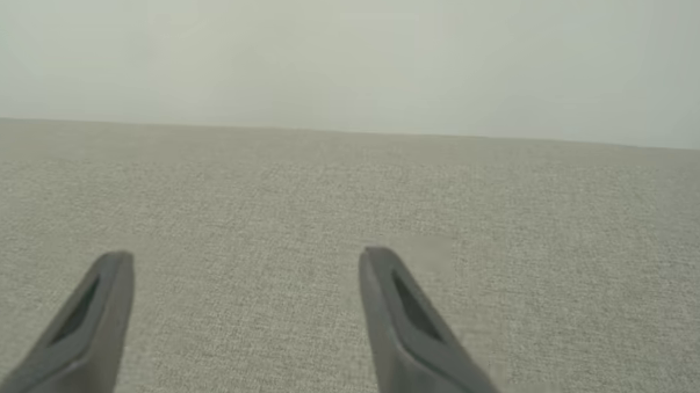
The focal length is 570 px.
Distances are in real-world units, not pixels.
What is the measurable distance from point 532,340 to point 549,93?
37.7cm

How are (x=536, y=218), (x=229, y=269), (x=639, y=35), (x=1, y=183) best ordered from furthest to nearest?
1. (x=639, y=35)
2. (x=1, y=183)
3. (x=536, y=218)
4. (x=229, y=269)

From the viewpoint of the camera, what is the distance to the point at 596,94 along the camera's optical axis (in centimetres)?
56.3

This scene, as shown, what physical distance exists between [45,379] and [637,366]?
0.746ft

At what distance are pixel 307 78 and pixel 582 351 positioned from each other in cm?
43.4

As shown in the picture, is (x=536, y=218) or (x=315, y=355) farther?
(x=536, y=218)

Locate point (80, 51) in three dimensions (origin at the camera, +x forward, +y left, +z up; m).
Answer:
(0.637, 0.314, 0.172)

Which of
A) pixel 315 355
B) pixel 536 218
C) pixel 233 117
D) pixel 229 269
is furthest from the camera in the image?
pixel 233 117

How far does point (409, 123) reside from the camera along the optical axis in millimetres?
607

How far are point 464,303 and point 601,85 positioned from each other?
37.4cm

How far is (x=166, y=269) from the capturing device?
28.2 centimetres

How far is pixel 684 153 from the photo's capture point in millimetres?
424

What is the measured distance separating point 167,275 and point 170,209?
0.217 feet

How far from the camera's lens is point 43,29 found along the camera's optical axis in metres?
0.631

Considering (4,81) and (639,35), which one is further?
(4,81)

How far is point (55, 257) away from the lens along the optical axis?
0.956 feet

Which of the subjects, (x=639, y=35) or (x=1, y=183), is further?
(x=639, y=35)

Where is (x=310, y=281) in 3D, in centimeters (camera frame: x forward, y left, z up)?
(27.4, 2.0, -4.1)

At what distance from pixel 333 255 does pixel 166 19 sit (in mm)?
424

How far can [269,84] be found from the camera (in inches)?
24.23

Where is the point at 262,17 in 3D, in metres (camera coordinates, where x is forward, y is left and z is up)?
(0.584, 0.090, 0.182)

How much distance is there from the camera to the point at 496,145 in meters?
0.431

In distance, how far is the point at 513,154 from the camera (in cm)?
41.2
